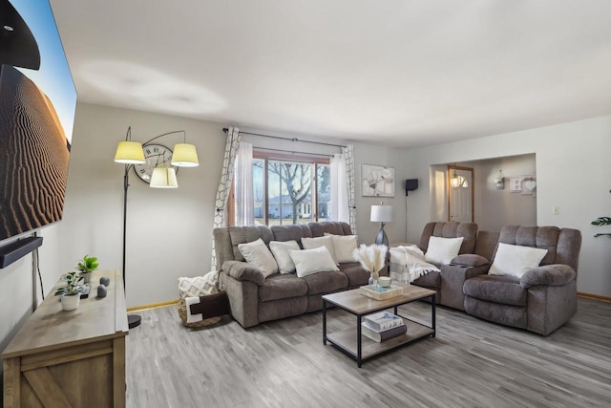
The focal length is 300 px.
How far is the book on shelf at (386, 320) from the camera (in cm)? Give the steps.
Opposite edges: (367, 326), (400, 317)
True size ≈ 31.6 cm
Size in pixels = √((400 - 367)² + (326 - 317)²) = 34 px
Depth = focal length · true size / size in pixels = 300 · 31.6 / 34 = 278.8 cm
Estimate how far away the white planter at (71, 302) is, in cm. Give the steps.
Opposite edges: (60, 300), (80, 300)
True size ≈ 10.2 cm
Size in pixels = 80 - 60 = 20 px
Depth = focal length · true size / size in pixels = 300 · 10.2 / 20 = 153.0 cm
